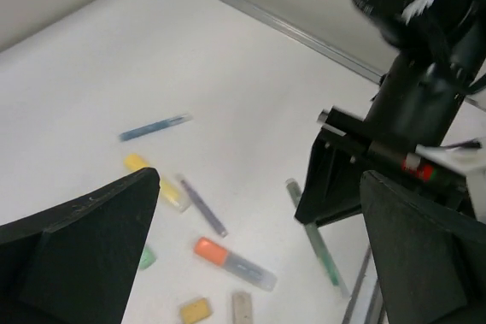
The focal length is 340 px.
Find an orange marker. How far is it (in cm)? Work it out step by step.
Position in the image: (206, 248)
Endpoints: (197, 243), (274, 285)
Size in the image = sqrt((274 - 197)^2 + (285 - 243)^2) = 88 px
Physical size: about 12.0 cm
Depth = focal length * physical size / size in the image = 340 * 12.0 / 88 = 46.4 cm
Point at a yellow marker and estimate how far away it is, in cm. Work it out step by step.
Position in the image: (196, 311)
Endpoints: (181, 318), (209, 305)
Size in the image = sqrt((209 - 181)^2 + (318 - 305)^2) = 31 px
Physical size: about 3.6 cm
Depth = focal length * physical size / size in the image = 340 * 3.6 / 31 = 39.5 cm
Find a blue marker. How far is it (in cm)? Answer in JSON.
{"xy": [177, 120], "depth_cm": 57.3}
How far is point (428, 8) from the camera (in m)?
0.189
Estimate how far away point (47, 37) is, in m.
0.610
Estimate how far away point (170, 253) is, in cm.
45.1
